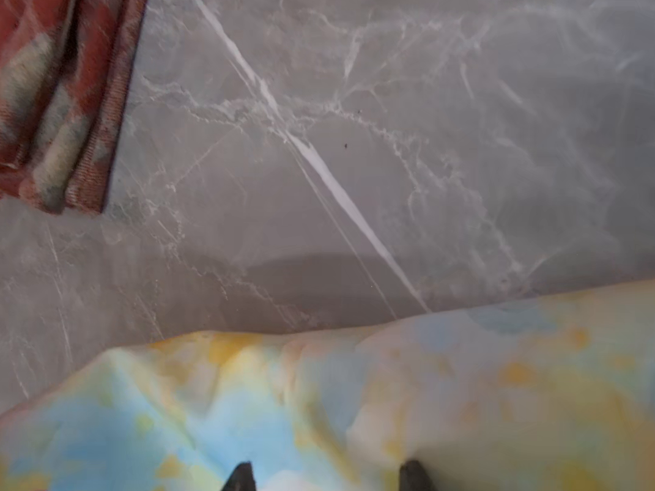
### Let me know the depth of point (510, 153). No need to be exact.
Approx. 13 centimeters

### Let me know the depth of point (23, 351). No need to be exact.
Approx. 31 centimeters

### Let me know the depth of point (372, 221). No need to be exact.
Approx. 15 centimeters

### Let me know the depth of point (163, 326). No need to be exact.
Approx. 22 centimeters

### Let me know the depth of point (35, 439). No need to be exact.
Approx. 13 centimeters

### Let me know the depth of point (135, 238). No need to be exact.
Approx. 24 centimeters

